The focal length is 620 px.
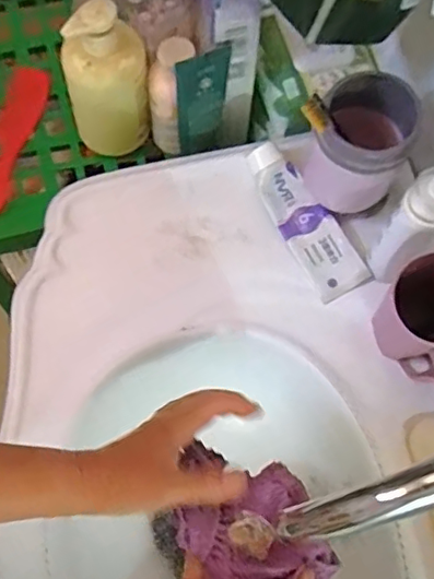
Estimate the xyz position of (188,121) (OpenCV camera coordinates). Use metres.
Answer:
(-0.031, -0.172, 0.669)

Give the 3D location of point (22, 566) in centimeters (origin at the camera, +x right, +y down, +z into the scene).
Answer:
(-18.0, 25.5, 53.2)

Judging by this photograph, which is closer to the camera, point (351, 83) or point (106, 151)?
point (351, 83)

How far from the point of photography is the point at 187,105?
0.653 meters

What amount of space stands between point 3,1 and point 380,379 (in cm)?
69.0

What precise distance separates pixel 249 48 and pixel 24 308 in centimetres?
33.3

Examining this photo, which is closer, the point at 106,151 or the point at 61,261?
the point at 61,261

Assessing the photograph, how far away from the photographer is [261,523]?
41.3cm

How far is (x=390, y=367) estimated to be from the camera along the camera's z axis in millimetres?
603

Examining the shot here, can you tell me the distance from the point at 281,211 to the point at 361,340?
0.151 meters

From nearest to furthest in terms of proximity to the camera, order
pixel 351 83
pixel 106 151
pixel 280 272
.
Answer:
pixel 351 83
pixel 280 272
pixel 106 151

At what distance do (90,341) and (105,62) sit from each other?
28.6 cm

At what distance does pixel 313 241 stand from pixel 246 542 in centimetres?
32.2

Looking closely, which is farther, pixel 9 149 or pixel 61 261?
pixel 9 149

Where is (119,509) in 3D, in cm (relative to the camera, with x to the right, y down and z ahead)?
(-6.4, 14.6, 39.1)

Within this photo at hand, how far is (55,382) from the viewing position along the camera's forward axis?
0.579 m

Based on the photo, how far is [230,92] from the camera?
68.1 cm

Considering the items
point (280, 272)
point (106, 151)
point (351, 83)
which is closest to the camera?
point (351, 83)

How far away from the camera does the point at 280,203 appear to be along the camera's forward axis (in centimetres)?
64.1

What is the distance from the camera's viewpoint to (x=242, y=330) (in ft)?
2.029

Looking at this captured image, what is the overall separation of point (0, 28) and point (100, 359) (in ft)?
1.700

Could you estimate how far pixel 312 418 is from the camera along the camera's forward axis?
620 mm

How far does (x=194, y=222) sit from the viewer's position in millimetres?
640
